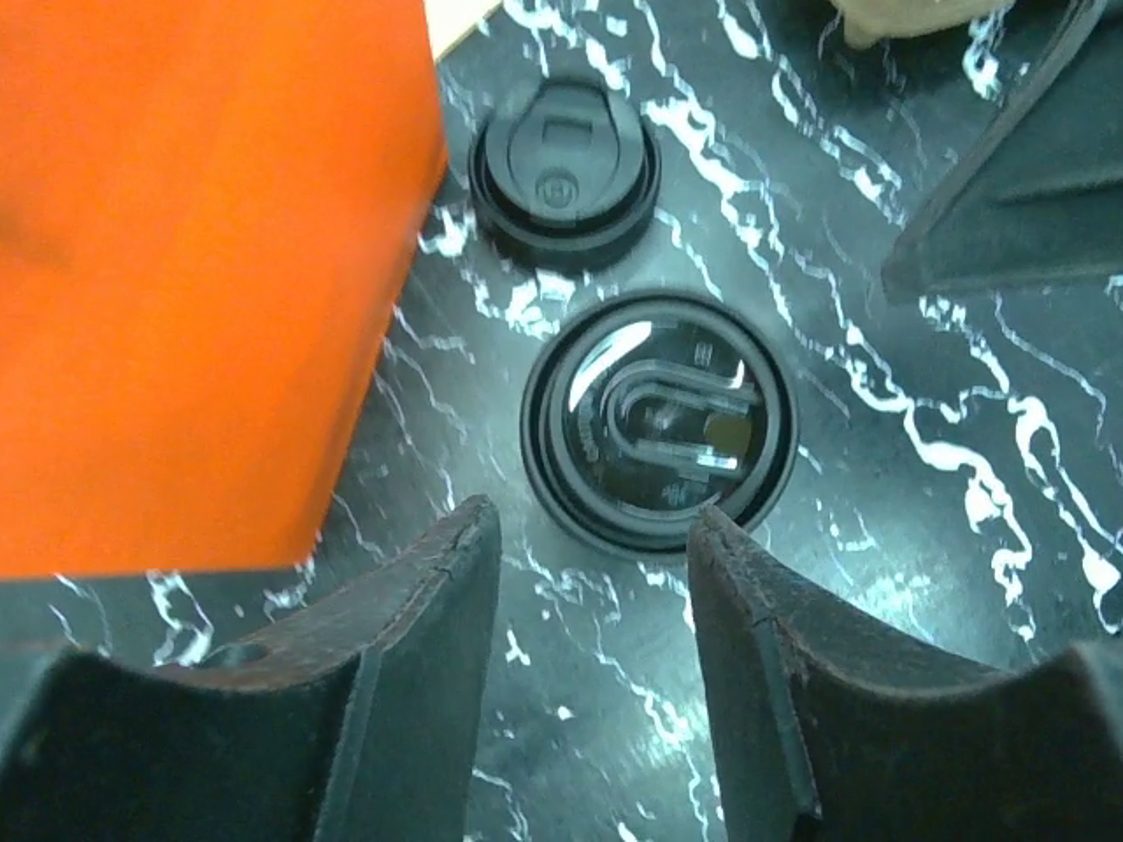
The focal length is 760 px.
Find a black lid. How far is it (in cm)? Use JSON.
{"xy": [567, 165], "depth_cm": 33.4}
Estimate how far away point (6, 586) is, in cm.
33.6
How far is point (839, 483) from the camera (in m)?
0.351
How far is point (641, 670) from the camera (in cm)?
33.5
